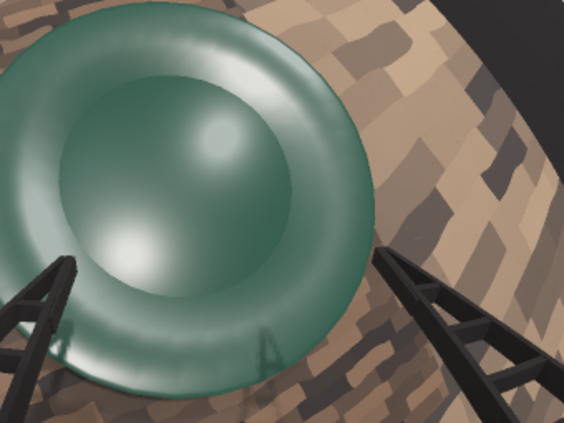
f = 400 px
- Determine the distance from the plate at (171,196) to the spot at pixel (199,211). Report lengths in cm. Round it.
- 2cm.
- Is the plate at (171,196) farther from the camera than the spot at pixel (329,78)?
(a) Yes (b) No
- b
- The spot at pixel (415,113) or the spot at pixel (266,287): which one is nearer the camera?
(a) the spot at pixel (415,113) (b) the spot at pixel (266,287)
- b
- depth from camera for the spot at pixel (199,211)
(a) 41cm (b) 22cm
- b
